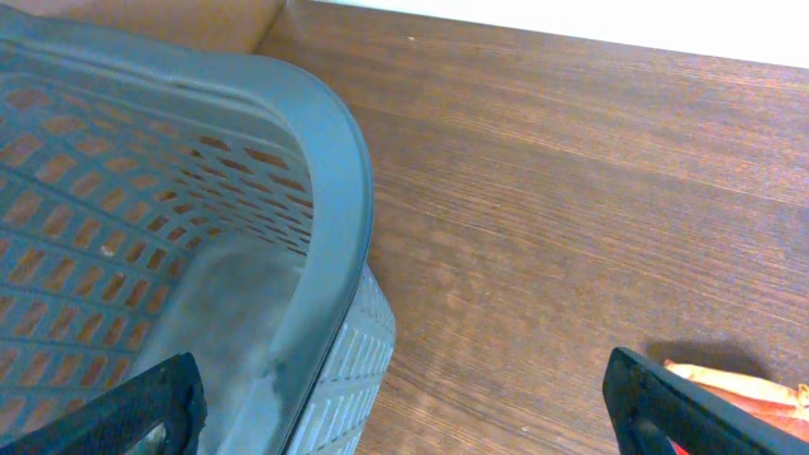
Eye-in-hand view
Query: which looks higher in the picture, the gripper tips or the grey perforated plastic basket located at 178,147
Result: the grey perforated plastic basket located at 178,147
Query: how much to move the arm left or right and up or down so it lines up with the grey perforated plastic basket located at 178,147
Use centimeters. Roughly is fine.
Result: left by 13cm, up by 1cm
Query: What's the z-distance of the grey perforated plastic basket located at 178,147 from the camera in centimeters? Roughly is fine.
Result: around 24cm
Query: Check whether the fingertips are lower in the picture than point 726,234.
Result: yes
